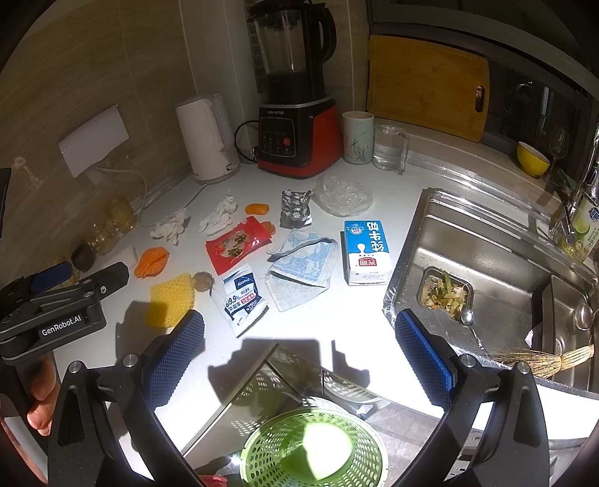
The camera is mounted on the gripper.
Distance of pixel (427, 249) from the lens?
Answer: 23.6 in
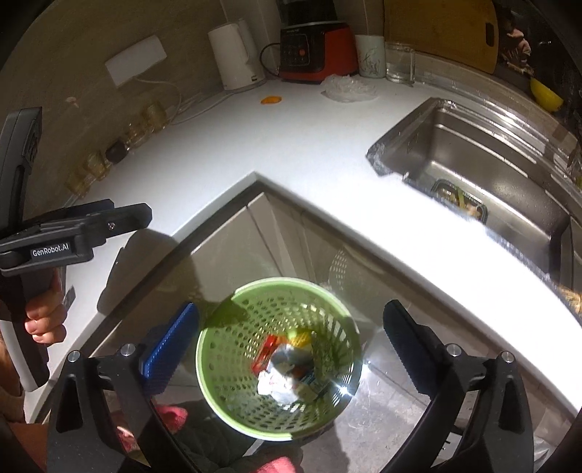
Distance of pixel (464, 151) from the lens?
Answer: 16.4 in
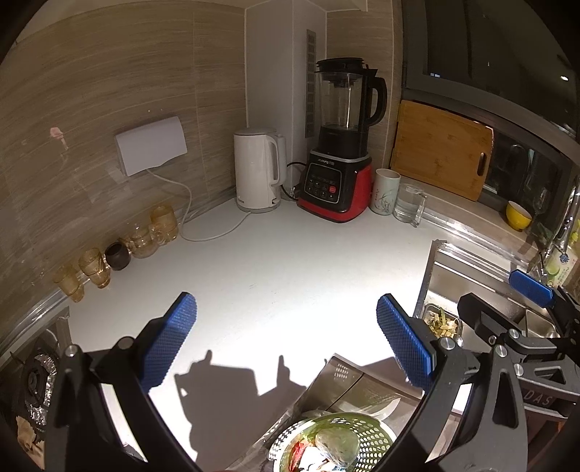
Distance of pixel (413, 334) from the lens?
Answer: 2.9 in
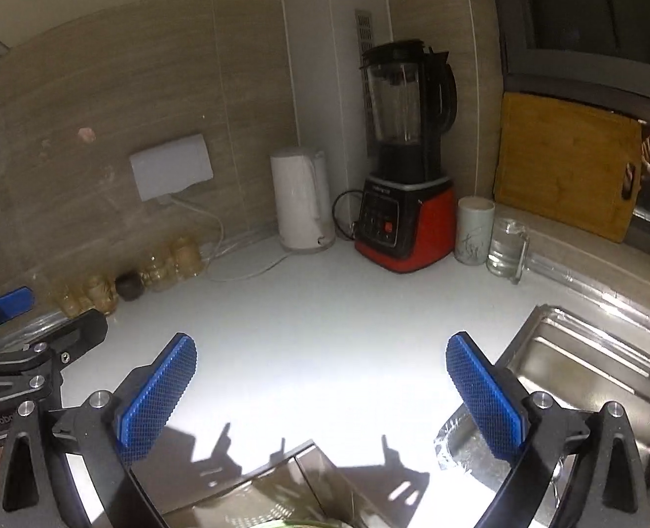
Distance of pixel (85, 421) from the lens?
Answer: 2.2 in
